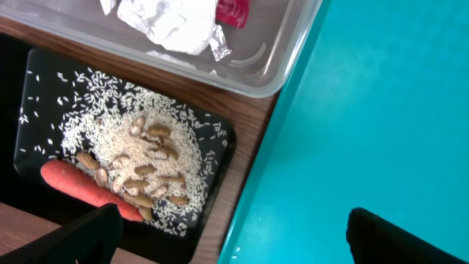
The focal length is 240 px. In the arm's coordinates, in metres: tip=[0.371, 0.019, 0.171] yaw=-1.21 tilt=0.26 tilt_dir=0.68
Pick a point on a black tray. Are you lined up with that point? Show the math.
Black tray: at (165, 248)
Going straight down, the gripper lands at: (247, 130)
Gap right in the picture ≈ -0.099 m
Gap up in the picture ≈ -0.149 m
Picture right, in the arm's axes = (cos(yaw), sin(yaw)) = (cos(-1.21), sin(-1.21)) = (0.353, -0.936)
Picture up, in the arm's axes = (-sin(yaw), cos(yaw)) = (0.936, 0.353)
Move = gap right × picture right + gap up × picture up = -0.099 × (0.353, -0.936) + (-0.149) × (0.936, 0.353) = (-0.174, 0.040) m
Goal = tip + move = (0.371, 0.019) + (-0.174, 0.040) = (0.197, 0.059) m
Length of the move = √((-0.174)² + 0.040²) = 0.179 m
Lined up (within 0.02 m)? 0.179 ≥ 0.02, so no
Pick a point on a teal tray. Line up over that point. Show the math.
Teal tray: at (365, 145)
Going straight down, the gripper lands at: (247, 130)
Gap right in the picture ≈ 0.129 m
Gap up in the picture ≈ -0.012 m
Picture right, in the arm's axes = (cos(yaw), sin(yaw)) = (cos(-1.21), sin(-1.21)) = (0.353, -0.936)
Picture up, in the arm's axes = (-sin(yaw), cos(yaw)) = (0.936, 0.353)
Move = gap right × picture right + gap up × picture up = 0.129 × (0.353, -0.936) + (-0.012) × (0.936, 0.353) = (0.034, -0.125) m
Goal = tip + move = (0.371, 0.019) + (0.034, -0.125) = (0.405, -0.106) m
Length of the move = √(0.034² + (-0.125)²) = 0.130 m
Already lined up (within 0.02 m)? 0.130 ≥ 0.02, so no
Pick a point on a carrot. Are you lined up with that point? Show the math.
Carrot: at (62, 175)
Going straight down, the gripper lands at: (247, 130)
Gap right in the picture ≈ -0.217 m
Gap up in the picture ≈ -0.056 m
Picture right, in the arm's axes = (cos(yaw), sin(yaw)) = (cos(-1.21), sin(-1.21)) = (0.353, -0.936)
Picture up, in the arm's axes = (-sin(yaw), cos(yaw)) = (0.936, 0.353)
Move = gap right × picture right + gap up × picture up = -0.217 × (0.353, -0.936) + (-0.056) × (0.936, 0.353) = (-0.129, 0.183) m
Goal = tip + move = (0.371, 0.019) + (-0.129, 0.183) = (0.242, 0.202) m
Length of the move = √((-0.129)² + 0.183²) = 0.224 m
Lined up (within 0.02 m)? 0.224 ≥ 0.02, so no
